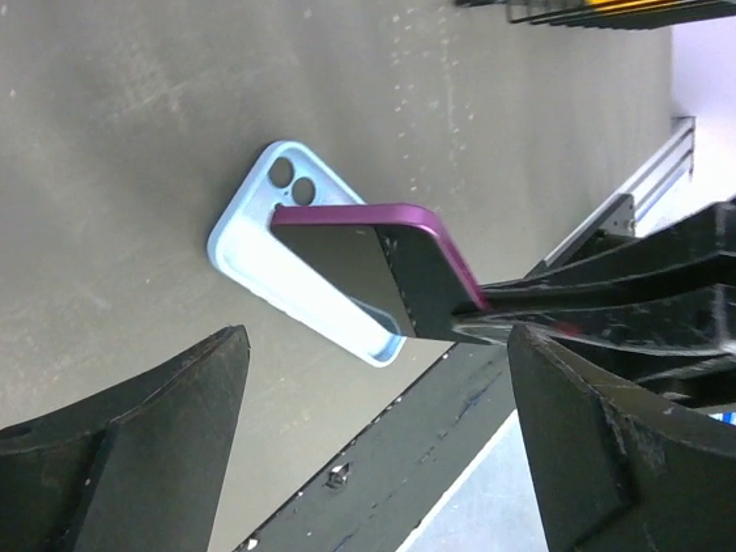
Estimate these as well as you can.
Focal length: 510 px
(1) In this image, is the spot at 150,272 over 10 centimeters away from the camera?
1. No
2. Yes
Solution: 2
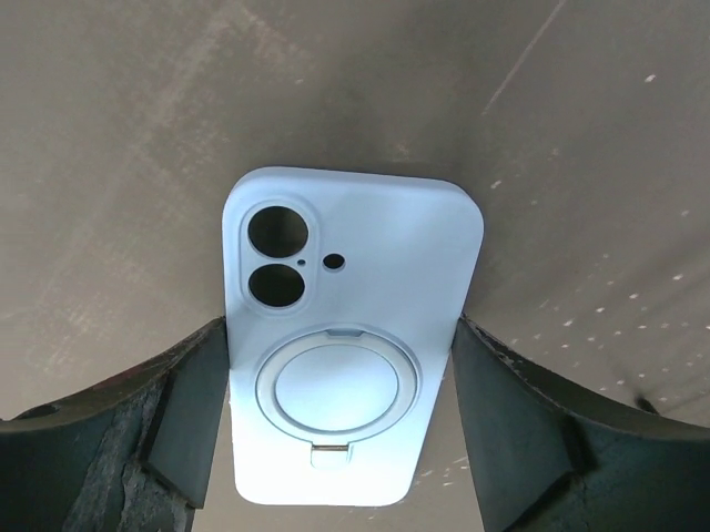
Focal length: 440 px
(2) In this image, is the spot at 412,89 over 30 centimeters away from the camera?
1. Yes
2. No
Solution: 2
